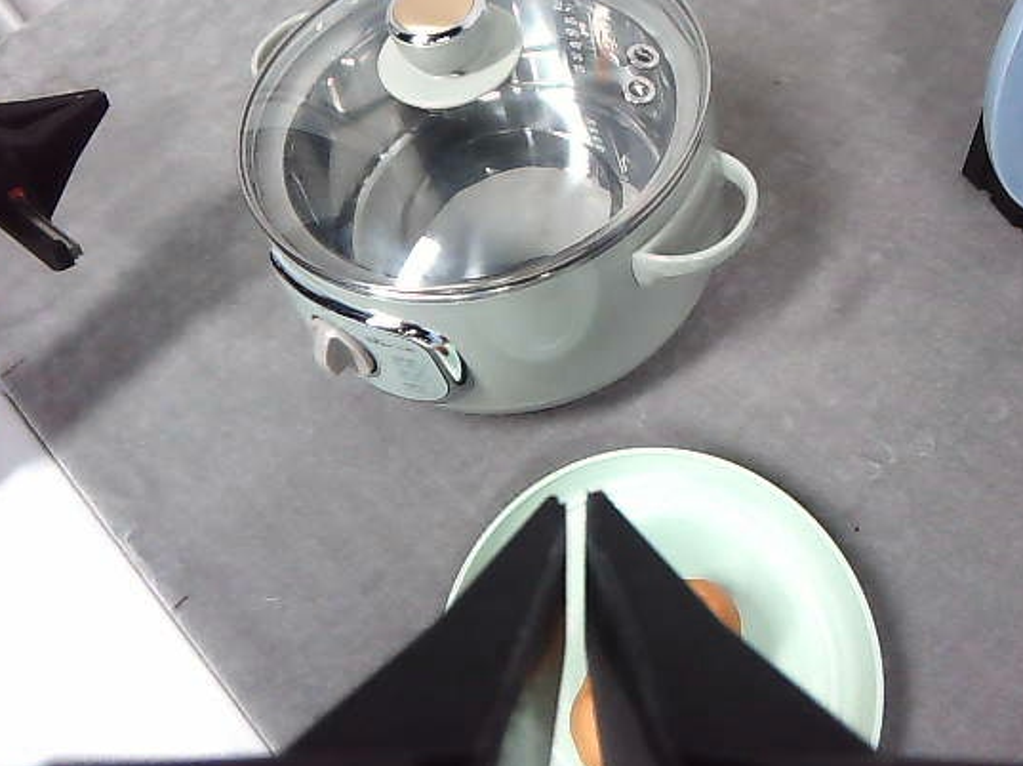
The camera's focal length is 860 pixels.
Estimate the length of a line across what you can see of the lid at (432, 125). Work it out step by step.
Real size ~ 24.0 cm
Endpoints: (241, 165), (707, 68)
Size in the image = sqrt((707 - 241)**2 + (165 - 68)**2) = 476 px
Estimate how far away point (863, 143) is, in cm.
55.5
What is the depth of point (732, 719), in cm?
7.1
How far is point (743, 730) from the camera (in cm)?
7.0
